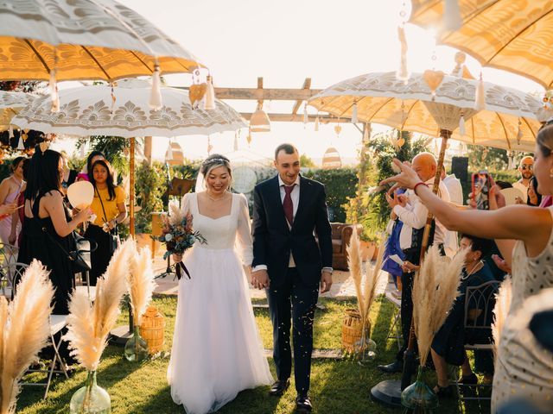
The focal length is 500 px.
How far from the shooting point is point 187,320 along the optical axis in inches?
180

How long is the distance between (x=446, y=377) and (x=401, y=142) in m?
2.85

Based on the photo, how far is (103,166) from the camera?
6973mm

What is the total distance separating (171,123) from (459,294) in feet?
11.1

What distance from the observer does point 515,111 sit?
12.8 ft

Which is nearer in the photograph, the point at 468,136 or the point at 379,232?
the point at 468,136

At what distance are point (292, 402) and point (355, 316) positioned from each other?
1643 mm

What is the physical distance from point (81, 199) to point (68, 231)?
505 millimetres

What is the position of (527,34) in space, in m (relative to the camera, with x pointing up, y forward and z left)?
(1.07, 3.10, -1.56)

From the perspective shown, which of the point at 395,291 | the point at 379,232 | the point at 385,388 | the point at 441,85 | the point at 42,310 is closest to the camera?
the point at 42,310

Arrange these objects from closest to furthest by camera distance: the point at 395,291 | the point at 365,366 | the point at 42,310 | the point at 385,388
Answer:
the point at 42,310
the point at 385,388
the point at 365,366
the point at 395,291

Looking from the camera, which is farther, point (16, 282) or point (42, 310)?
point (16, 282)

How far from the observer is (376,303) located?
8.49 m

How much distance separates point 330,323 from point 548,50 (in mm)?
4913

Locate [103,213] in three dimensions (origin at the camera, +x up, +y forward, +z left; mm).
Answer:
(-89, 6867, 2386)

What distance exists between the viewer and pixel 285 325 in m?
4.67

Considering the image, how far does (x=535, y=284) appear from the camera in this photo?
2020mm

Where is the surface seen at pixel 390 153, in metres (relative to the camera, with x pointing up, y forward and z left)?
(1.19, 11.19, -2.55)

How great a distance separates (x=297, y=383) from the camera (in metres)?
4.42

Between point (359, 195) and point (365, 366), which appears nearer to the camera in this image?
point (365, 366)

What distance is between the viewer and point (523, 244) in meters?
2.08

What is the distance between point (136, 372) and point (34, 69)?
10.2ft

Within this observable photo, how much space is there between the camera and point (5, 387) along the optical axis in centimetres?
231
